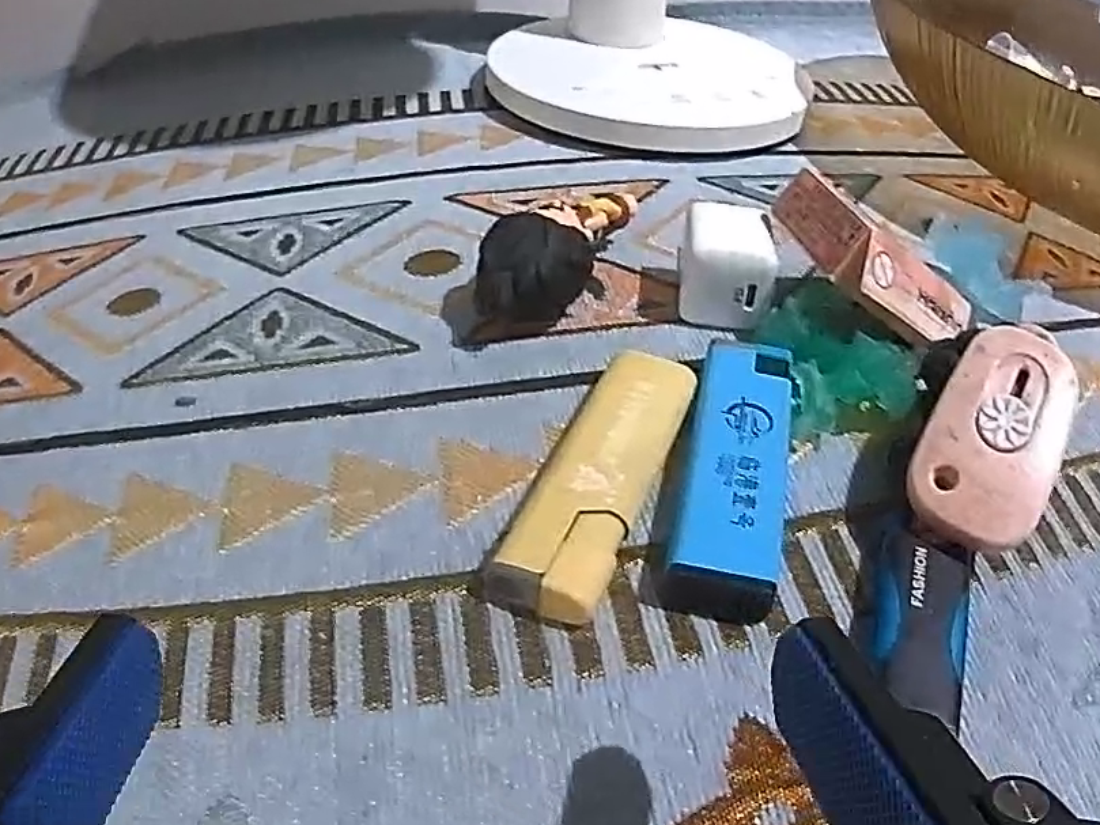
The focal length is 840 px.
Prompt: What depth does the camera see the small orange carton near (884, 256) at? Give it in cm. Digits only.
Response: 19.5

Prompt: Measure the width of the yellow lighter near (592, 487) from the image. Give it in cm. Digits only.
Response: 2.5

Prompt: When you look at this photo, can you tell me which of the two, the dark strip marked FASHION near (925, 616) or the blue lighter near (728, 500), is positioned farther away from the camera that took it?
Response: blue lighter

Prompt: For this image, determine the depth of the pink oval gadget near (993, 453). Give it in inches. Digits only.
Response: 6.2

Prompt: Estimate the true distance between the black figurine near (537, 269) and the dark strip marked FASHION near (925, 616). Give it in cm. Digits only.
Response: 13.0

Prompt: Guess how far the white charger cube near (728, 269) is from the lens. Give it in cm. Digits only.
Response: 22.4

